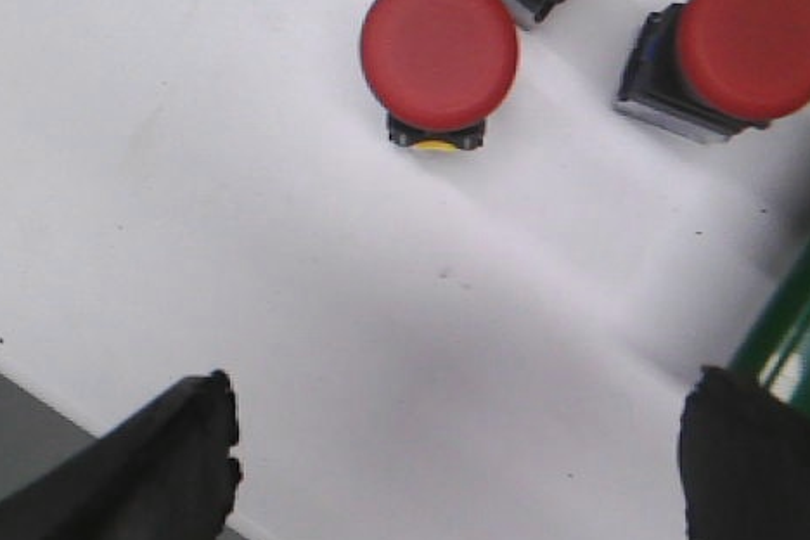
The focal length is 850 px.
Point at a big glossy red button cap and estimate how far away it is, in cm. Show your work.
Pixel: (438, 38)
Edge pixels: (360, 51), (518, 51)
Apparent size = 518 - 360 = 158 px
Actual size ≈ 3.8 cm
Depth = focal length × actual size / apparent size = 850 × 3.8 / 158 = 20.4 cm
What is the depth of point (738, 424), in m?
0.10
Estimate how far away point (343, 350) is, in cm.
27.7
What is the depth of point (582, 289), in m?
0.28
